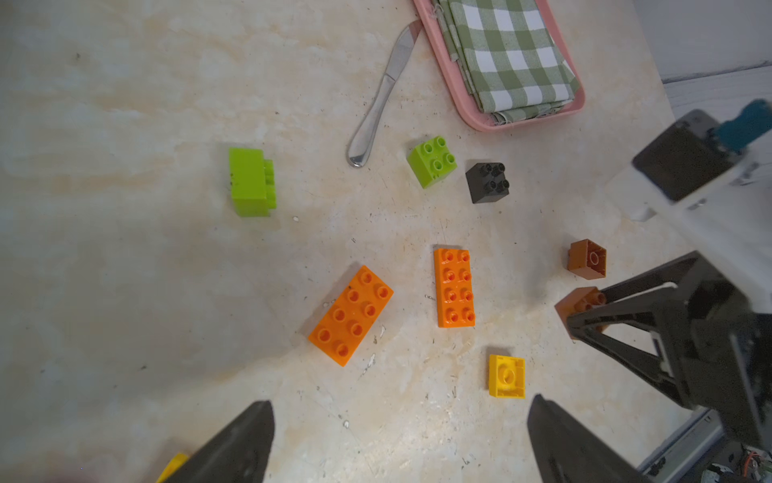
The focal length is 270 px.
Prompt: Compare the brown brick at pixel 586,259 and the yellow brick at pixel 507,376: which one is closer to the gripper's fingertips?
Response: the yellow brick

Prompt: Horizontally in the frame, is the hand to the right or left of the knife at pixel 376,113?
Response: right

Prompt: To head to the brown brick at pixel 586,259, should the knife at pixel 376,113 move down or up in the image?
Response: down

